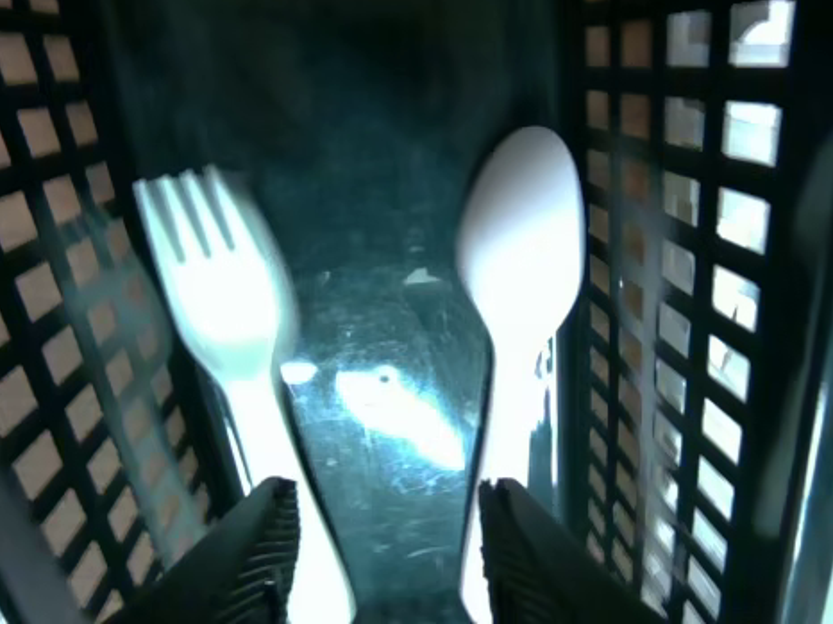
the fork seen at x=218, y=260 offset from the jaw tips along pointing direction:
5 centimetres
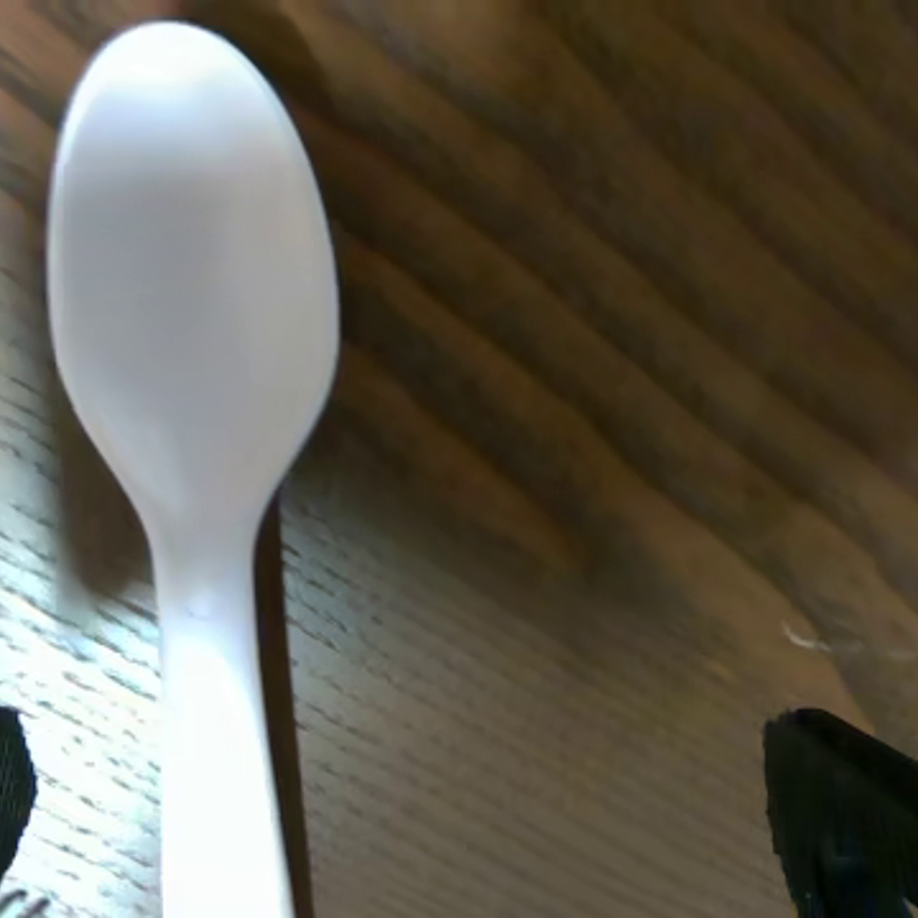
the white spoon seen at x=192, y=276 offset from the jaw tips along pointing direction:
3 centimetres
